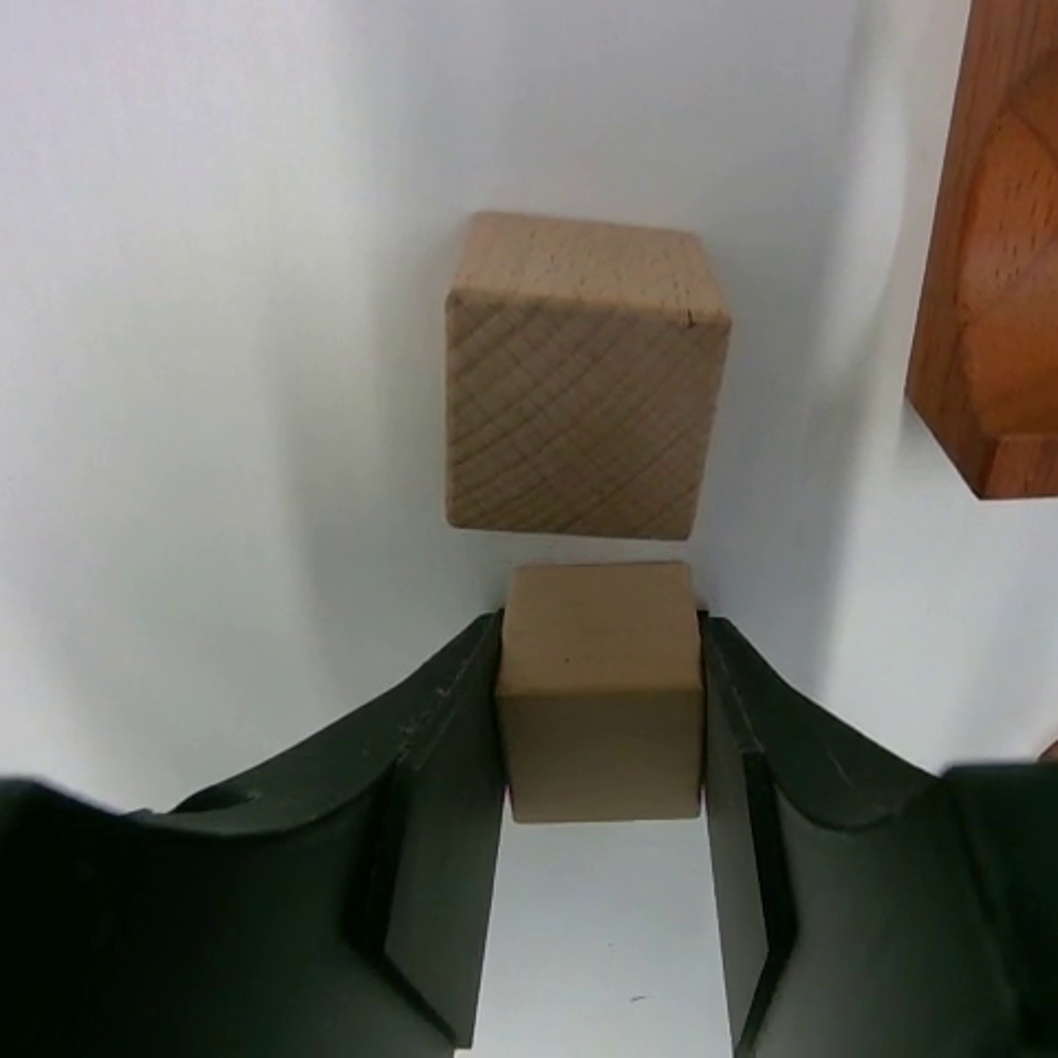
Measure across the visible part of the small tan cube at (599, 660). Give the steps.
Real span ~ 4.1 cm
Edges: (597, 565), (603, 821)
Apparent span = sqrt((603 - 597)**2 + (821 - 565)**2) = 256 px
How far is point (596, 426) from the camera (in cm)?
9.5
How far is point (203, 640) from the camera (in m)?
0.148
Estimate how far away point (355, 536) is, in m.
0.137
